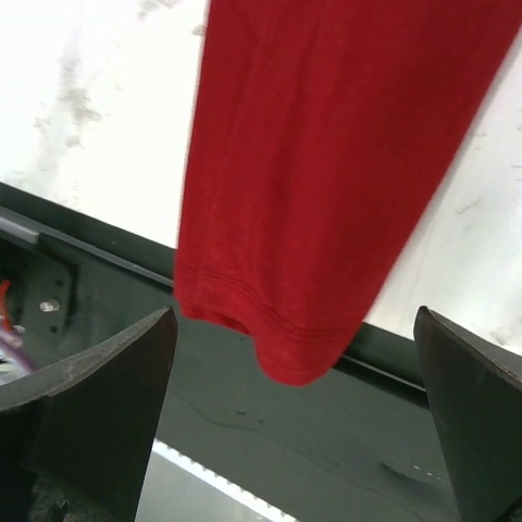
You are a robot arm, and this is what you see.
(1) What distance is the red cloth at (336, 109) from the robot's fingertips? Answer in a sentence.
Solution: The Euclidean distance from the gripper fingertips to the red cloth is 0.125 metres.
